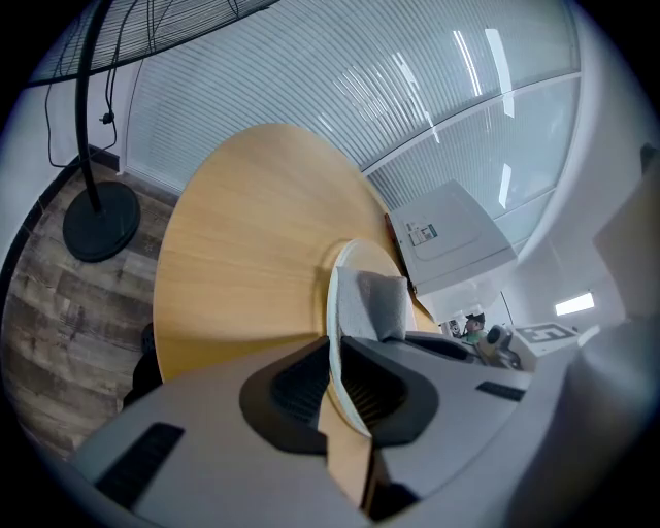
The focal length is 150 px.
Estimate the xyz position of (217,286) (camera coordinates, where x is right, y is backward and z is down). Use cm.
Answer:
(-6.0, -7.1, 1.2)

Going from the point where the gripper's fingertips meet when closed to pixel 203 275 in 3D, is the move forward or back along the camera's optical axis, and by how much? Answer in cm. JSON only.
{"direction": "back", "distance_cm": 4.3}

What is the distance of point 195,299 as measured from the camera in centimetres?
6.0

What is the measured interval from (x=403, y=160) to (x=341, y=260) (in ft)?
2.469

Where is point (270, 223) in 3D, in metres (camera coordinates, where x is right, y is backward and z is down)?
(-0.047, -0.116, -0.032)

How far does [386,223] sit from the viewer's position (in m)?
0.482

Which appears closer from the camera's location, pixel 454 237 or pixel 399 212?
pixel 454 237

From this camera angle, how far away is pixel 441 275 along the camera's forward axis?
0.976 ft

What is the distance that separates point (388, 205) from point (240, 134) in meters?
0.896

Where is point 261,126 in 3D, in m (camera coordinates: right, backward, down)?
(-0.091, -0.155, -0.181)

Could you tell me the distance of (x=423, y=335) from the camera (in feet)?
0.465

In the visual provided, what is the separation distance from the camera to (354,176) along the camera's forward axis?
426 millimetres

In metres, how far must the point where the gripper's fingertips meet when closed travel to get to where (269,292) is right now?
0.061

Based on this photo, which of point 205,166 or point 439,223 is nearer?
point 205,166

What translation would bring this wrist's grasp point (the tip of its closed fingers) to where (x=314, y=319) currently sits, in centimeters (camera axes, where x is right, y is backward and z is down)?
(-2.1, -0.5, -1.1)

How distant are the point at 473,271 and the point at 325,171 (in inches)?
13.83

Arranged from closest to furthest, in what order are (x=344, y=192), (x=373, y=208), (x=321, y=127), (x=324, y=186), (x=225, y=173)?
1. (x=225, y=173)
2. (x=324, y=186)
3. (x=344, y=192)
4. (x=373, y=208)
5. (x=321, y=127)

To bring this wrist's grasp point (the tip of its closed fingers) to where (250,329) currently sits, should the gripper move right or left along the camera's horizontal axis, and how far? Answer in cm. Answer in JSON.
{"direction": "left", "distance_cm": 5.2}

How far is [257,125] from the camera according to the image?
14.9cm

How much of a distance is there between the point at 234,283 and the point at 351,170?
0.475 metres

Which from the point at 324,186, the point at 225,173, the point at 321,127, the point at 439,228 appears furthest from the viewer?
the point at 321,127

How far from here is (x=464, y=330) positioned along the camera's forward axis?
126.9 centimetres

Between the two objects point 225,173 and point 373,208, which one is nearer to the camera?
point 225,173

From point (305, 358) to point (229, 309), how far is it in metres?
0.048

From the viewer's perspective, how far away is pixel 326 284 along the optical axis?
0.477ft

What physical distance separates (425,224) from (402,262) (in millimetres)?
121

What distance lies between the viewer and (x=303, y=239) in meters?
0.140
